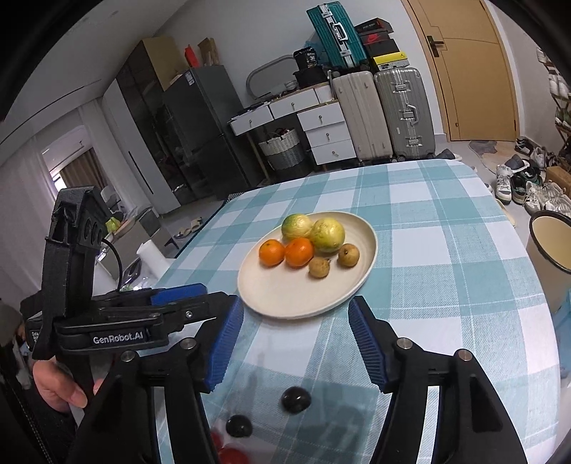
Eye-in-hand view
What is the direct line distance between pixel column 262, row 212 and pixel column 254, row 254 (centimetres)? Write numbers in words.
twenty-one centimetres
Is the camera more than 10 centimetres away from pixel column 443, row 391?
no
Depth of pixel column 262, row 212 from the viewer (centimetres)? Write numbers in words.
fifty-five centimetres
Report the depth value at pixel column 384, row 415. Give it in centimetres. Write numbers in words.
fourteen centimetres
